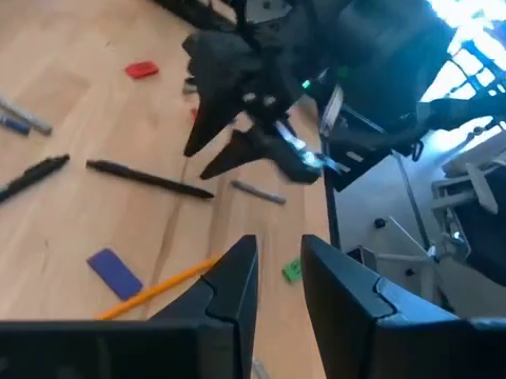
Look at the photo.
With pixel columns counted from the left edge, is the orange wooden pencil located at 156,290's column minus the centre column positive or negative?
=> Negative
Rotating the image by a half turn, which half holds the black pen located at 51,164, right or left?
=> Right
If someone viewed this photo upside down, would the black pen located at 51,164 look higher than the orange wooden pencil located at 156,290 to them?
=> No
